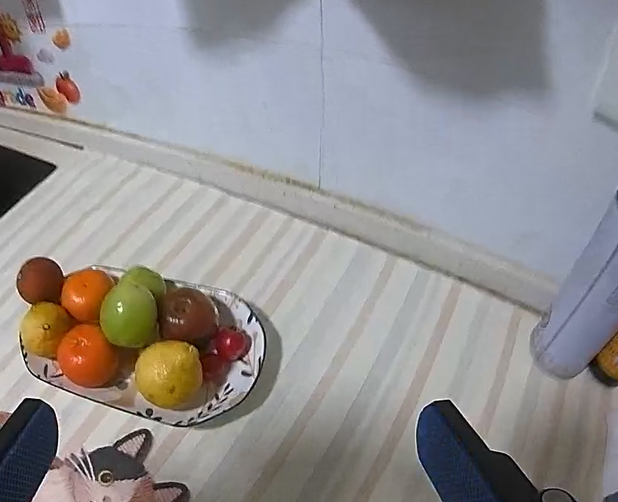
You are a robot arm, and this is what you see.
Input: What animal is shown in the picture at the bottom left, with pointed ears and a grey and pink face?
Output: It looks like a cat.
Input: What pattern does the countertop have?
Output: The countertop has stripes in pale cream, beige and grey tones.
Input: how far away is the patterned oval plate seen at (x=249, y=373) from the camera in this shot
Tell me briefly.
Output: 41.7 cm from the camera.
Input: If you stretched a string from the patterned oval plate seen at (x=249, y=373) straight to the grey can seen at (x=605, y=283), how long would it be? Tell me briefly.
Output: 34.3 cm
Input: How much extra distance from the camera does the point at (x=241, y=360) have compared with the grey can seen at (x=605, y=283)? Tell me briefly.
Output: By about 9.2 cm.
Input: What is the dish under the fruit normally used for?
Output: Serving or holding food.
